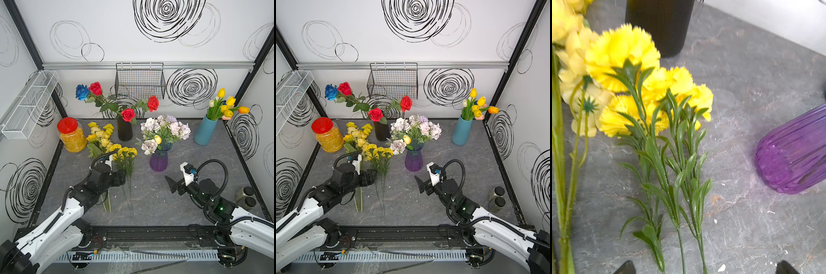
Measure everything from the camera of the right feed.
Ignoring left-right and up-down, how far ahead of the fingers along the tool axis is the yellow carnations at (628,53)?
around 13 centimeters
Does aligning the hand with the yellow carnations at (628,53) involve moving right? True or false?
false
